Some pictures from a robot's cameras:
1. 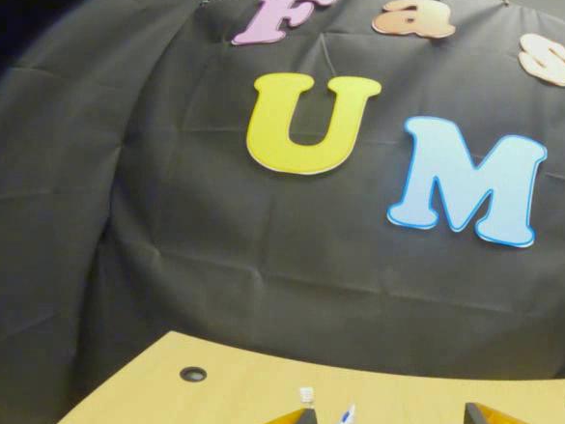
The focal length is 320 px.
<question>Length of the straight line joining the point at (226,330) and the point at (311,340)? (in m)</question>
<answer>I get 0.265 meters.</answer>
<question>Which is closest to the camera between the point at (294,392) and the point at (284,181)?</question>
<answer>The point at (294,392) is nearer the lens.</answer>
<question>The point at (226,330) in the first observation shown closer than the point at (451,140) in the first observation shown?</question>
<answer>no</answer>
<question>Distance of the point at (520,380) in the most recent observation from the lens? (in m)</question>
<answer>0.590 meters, roughly.</answer>
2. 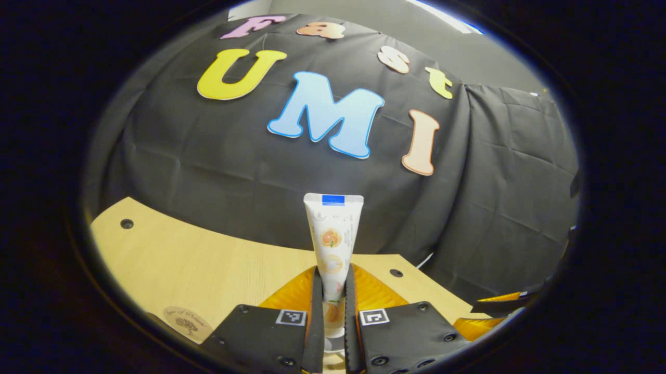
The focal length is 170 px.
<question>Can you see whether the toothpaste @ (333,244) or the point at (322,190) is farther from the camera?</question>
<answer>It's the point at (322,190).</answer>
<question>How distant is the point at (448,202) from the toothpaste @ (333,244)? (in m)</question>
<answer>Approximately 0.966 meters.</answer>
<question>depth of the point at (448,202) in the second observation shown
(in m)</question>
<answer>The camera is 0.801 meters from the point at (448,202) in the second observation shown.</answer>
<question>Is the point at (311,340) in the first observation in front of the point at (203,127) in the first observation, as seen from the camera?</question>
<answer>yes</answer>
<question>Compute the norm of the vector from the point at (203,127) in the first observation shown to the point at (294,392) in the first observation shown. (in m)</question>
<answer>Approximately 0.868 meters.</answer>
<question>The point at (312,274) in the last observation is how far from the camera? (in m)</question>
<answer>Roughly 0.122 meters from the viewpoint.</answer>
